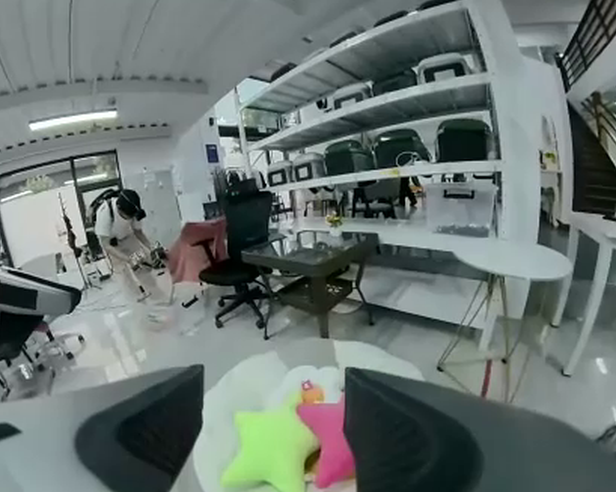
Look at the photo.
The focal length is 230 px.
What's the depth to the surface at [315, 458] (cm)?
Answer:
Looks like 55.2 cm.
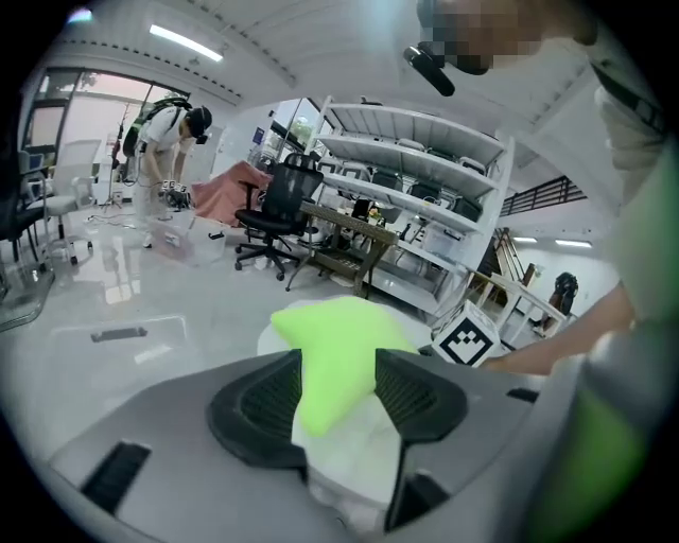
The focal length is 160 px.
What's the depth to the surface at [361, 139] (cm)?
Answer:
Looks like 133.5 cm.
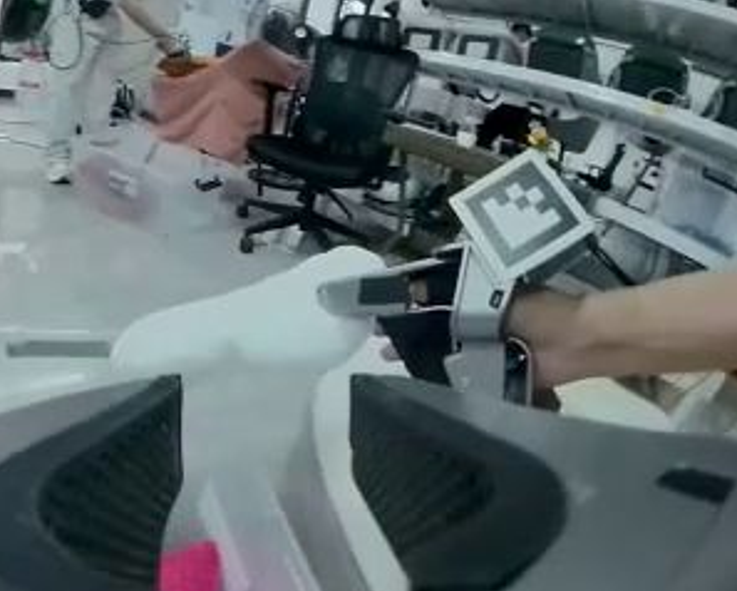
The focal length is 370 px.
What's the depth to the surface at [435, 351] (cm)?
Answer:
Looks like 28.6 cm.
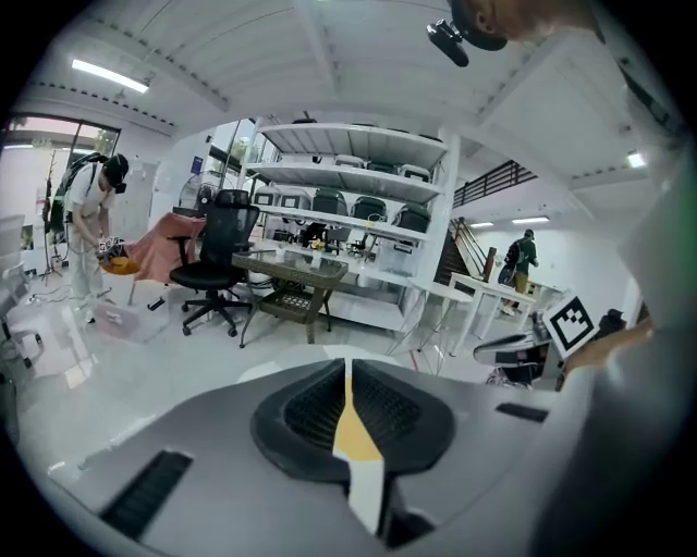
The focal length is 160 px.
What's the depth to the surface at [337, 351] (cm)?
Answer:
Looks like 90.7 cm.
